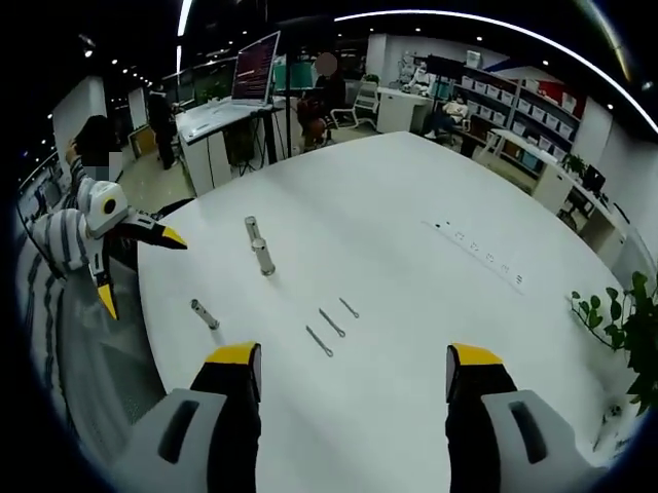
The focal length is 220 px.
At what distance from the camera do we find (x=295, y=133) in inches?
79.86

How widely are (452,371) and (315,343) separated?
0.213 metres

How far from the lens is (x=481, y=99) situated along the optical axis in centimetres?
329.5

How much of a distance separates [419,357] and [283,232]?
12.52 inches

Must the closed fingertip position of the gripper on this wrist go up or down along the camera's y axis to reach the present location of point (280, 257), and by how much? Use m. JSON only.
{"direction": "up", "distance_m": 0.052}

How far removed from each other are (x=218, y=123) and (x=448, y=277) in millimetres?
653

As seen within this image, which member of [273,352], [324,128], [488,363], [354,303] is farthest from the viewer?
[324,128]

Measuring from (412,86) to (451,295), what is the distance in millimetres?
4824

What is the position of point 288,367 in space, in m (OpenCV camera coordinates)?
(-0.068, 0.145, 0.241)

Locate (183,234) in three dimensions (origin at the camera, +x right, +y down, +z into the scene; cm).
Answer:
(-35.3, -3.8, 38.8)

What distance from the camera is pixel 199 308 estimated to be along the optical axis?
0.227 metres

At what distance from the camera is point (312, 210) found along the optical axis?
45.5cm

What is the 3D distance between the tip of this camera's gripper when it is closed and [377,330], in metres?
0.170

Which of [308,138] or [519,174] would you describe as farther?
[519,174]

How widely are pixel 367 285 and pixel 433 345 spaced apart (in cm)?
13.7

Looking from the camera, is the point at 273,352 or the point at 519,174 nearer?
the point at 273,352

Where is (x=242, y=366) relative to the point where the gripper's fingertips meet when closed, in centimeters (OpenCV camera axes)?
(-4.8, -1.2, -4.7)

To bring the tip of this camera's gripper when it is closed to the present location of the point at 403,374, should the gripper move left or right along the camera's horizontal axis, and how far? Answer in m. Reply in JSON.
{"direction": "right", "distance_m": 0.074}

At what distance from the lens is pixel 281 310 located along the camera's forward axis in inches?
11.59

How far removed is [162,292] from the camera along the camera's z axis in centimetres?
28.9

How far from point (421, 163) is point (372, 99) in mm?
3017

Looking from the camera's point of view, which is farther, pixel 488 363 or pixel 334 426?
pixel 334 426

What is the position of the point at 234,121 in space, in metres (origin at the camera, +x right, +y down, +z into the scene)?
(-0.289, -0.349, 0.454)

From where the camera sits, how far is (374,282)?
33.6 centimetres

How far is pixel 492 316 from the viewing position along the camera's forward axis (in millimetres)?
294

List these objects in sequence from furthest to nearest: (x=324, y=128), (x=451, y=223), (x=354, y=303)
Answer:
(x=324, y=128), (x=451, y=223), (x=354, y=303)

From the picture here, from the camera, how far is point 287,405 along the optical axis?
0.677 ft
